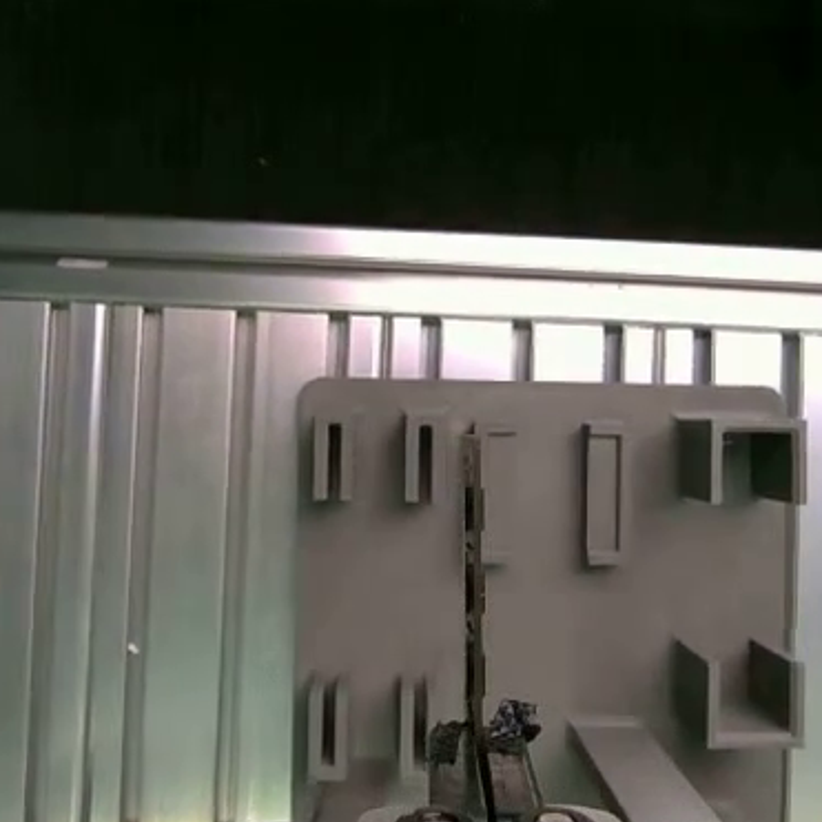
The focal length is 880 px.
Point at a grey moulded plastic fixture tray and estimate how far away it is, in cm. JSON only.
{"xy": [636, 537], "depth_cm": 37.1}
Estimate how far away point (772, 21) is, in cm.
119.3
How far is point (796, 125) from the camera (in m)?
1.19
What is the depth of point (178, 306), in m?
0.37
